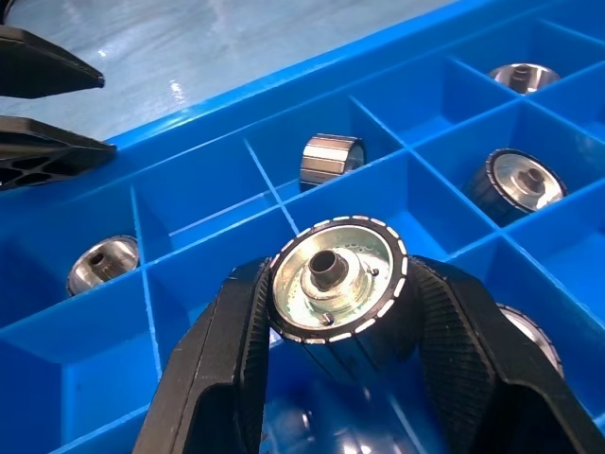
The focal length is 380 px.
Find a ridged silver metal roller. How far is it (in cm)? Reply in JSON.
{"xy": [345, 303], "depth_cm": 8.0}
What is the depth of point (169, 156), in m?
0.159
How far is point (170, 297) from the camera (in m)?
0.142
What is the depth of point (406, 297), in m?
0.080
